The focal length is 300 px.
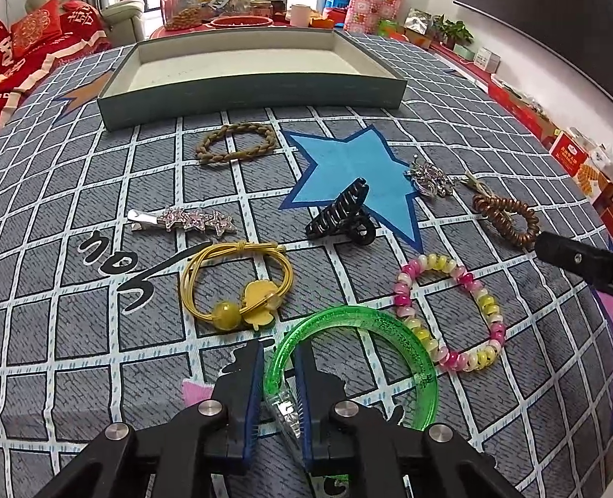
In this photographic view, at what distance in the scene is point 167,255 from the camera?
150 millimetres

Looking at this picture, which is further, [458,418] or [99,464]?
[458,418]

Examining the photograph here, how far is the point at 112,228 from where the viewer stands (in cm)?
15.6

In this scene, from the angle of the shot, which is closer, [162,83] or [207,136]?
[207,136]

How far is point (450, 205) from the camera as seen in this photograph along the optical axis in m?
0.206

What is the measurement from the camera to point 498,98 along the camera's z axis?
1298 mm

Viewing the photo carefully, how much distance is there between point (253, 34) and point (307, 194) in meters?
0.326

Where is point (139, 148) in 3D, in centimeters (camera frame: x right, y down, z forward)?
(-12.9, -8.2, 20.4)

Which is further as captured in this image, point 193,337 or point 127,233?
point 127,233

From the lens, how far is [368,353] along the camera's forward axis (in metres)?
0.132

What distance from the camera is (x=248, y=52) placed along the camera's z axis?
0.351 metres

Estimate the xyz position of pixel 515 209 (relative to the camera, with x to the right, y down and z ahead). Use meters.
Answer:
(0.162, -0.034, 0.194)

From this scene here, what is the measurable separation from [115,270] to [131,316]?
3.1cm

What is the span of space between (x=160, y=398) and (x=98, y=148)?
0.694 ft

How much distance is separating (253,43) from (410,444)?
0.468 meters

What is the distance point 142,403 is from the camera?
4.00 inches

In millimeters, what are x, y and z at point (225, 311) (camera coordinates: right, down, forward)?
(-35, 27, 127)

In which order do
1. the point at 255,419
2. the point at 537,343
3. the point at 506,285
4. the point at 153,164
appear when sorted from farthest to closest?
1. the point at 153,164
2. the point at 506,285
3. the point at 537,343
4. the point at 255,419

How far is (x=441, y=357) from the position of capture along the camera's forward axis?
12.8cm

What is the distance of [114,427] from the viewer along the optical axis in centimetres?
5.5

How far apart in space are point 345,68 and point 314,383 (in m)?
0.385

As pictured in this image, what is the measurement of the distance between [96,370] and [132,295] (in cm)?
4.2

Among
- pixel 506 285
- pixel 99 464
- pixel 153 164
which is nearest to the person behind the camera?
pixel 99 464
